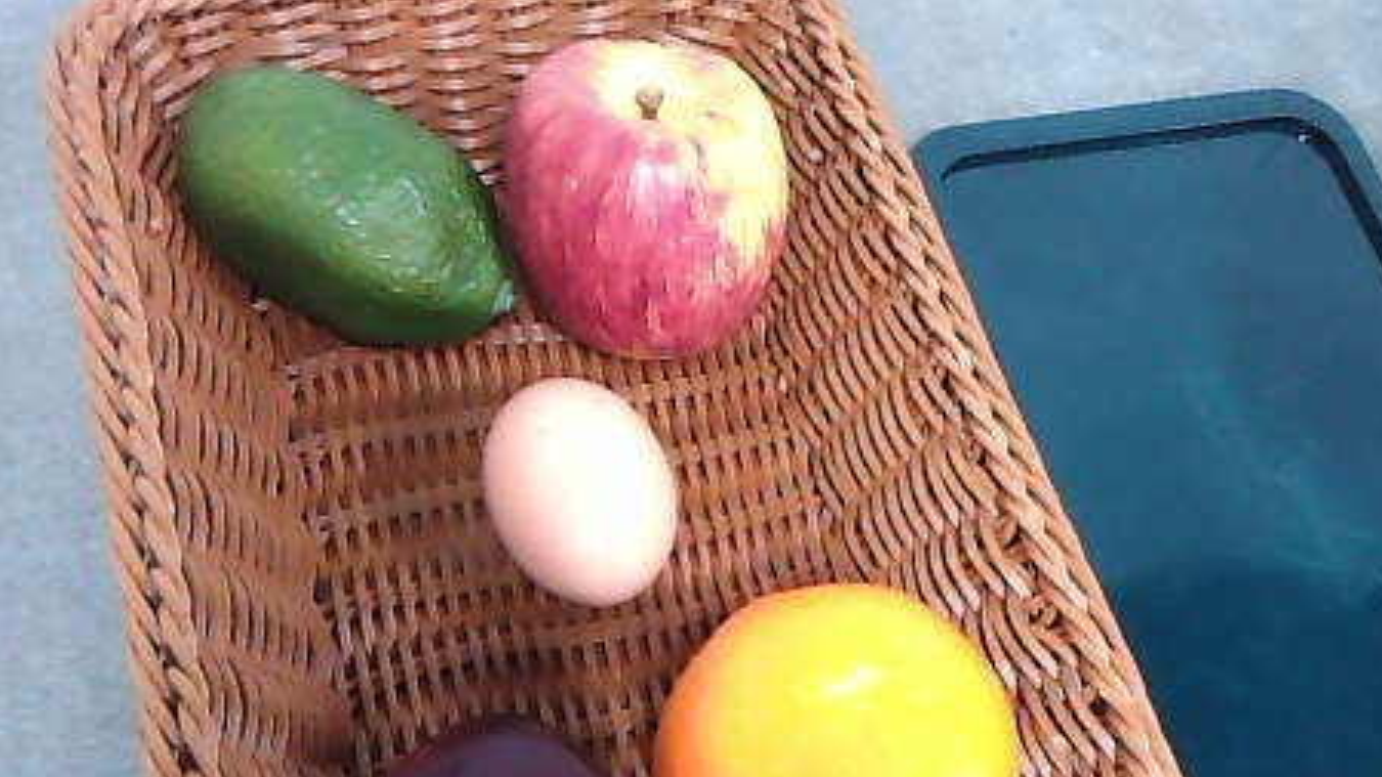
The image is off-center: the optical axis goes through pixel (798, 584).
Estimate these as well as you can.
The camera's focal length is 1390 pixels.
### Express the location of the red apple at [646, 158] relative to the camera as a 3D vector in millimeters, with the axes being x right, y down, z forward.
(-35, -98, 320)

